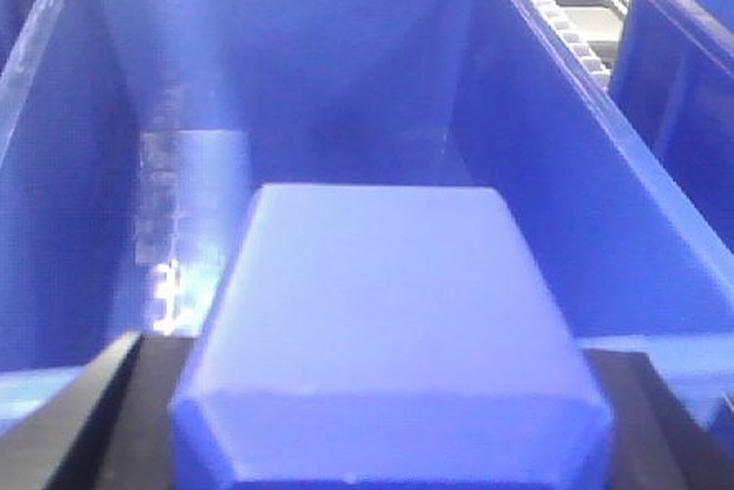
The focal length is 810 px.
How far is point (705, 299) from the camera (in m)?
0.346
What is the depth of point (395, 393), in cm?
7.5
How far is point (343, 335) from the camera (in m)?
0.083
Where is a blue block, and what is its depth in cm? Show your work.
Location: (386, 401)
Endpoints: (172, 420), (609, 420)
Size in pixels = 609 - 172 = 437 px
True size ≈ 4.0 cm
Distance = focal length * true size / size in pixels = 810 * 4.0 / 437 = 7.4 cm
